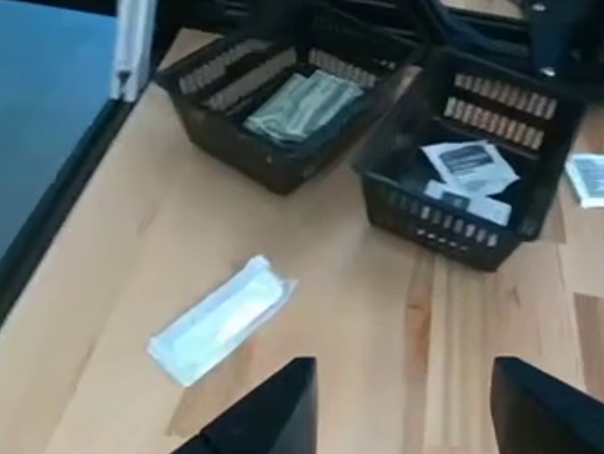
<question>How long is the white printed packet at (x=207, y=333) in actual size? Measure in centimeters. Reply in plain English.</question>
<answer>Looks like 8.3 centimetres.</answer>
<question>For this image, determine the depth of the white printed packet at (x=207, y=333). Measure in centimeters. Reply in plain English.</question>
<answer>Maybe 32.1 centimetres.</answer>
